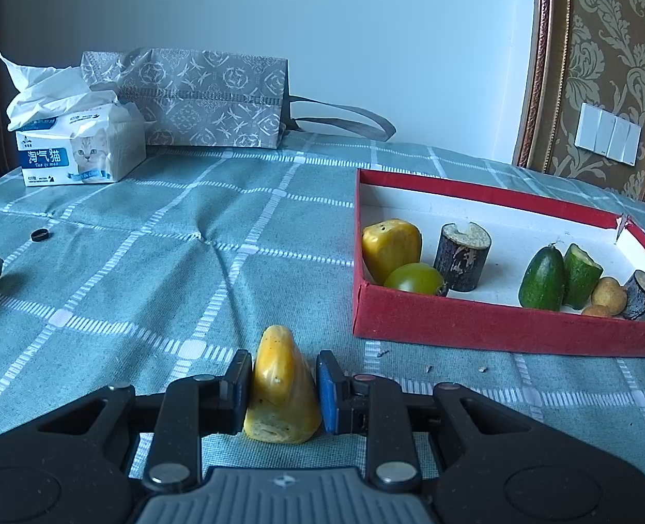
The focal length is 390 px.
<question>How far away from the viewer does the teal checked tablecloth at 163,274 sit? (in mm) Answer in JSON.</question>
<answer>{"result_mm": 232}</answer>
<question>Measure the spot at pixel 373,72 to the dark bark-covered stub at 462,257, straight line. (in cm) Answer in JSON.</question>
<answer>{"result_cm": 56.9}</answer>
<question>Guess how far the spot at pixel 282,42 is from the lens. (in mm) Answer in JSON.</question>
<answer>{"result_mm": 661}</answer>
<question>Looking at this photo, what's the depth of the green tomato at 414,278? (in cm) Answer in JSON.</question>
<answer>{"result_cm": 19.8}</answer>
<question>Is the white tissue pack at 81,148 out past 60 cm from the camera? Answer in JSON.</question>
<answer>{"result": false}</answer>
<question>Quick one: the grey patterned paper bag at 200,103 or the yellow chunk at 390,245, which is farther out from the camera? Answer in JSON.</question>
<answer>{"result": "grey patterned paper bag"}</answer>
